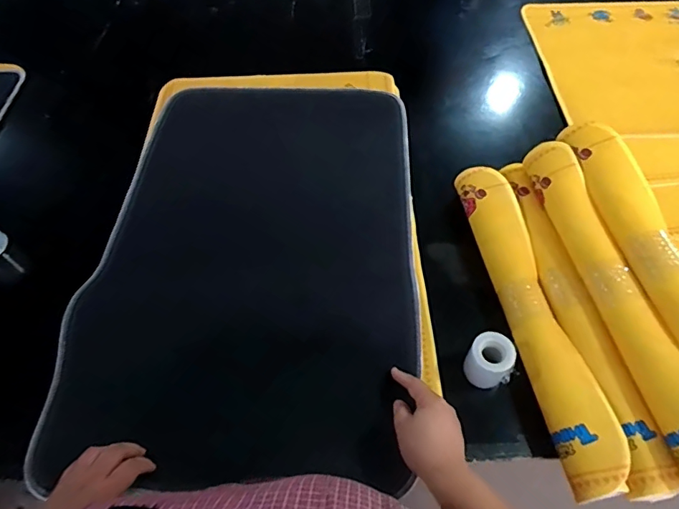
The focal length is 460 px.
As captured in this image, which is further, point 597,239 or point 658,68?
point 658,68

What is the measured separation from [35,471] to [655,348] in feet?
2.515

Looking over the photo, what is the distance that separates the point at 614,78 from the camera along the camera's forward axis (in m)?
1.012

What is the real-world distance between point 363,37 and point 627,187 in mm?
714

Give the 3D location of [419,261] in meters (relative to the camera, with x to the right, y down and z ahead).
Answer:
(0.127, 0.011, 0.730)

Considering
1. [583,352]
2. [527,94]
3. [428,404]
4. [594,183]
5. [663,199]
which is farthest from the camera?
[527,94]

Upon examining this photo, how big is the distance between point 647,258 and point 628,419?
0.208 metres

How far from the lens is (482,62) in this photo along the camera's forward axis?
3.404ft

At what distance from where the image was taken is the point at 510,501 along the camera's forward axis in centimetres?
105.8

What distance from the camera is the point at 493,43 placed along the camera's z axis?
1.079 meters

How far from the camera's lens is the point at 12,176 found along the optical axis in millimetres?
938

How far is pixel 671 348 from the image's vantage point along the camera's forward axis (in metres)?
0.528

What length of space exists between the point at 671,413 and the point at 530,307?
0.192 m

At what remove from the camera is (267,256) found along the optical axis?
68.8 centimetres

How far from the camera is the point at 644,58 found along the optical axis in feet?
3.403

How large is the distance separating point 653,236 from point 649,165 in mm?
332

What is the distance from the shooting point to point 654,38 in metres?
1.077

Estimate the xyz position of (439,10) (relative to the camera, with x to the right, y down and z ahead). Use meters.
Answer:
(0.256, -0.620, 1.163)

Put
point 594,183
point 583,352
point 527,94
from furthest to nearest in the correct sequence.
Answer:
point 527,94 → point 594,183 → point 583,352

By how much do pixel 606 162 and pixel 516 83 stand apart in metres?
0.416

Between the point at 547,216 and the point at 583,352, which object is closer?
the point at 583,352

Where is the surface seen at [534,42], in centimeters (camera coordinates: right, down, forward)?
(46.5, -50.4, 108.2)

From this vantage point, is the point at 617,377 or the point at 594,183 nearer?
the point at 617,377
